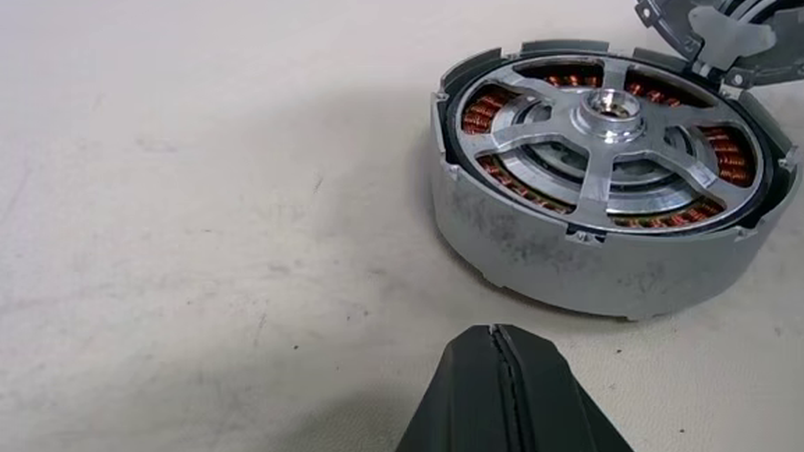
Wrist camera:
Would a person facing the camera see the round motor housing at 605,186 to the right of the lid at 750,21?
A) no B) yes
B) yes

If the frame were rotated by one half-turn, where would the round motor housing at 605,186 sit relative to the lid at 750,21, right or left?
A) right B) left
A) right

